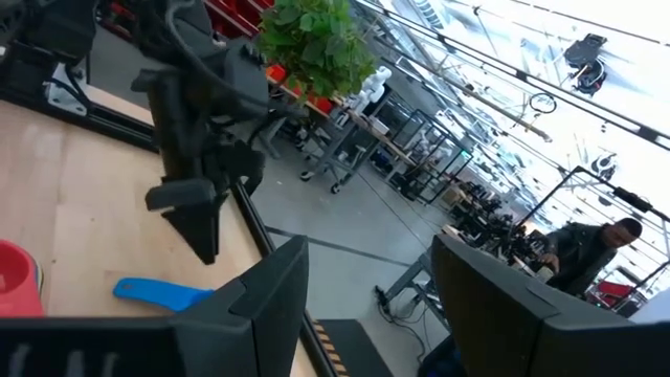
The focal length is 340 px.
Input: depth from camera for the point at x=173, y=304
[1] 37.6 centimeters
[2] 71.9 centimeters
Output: 1
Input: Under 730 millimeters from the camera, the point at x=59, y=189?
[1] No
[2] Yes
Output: 2
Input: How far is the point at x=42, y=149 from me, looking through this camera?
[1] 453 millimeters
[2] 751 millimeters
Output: 1
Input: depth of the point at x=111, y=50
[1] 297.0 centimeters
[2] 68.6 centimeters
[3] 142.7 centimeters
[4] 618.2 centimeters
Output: 1
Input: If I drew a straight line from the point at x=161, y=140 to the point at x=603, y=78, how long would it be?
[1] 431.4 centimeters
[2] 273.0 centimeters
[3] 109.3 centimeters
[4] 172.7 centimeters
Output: 1
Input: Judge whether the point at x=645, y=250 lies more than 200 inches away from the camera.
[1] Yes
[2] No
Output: 2
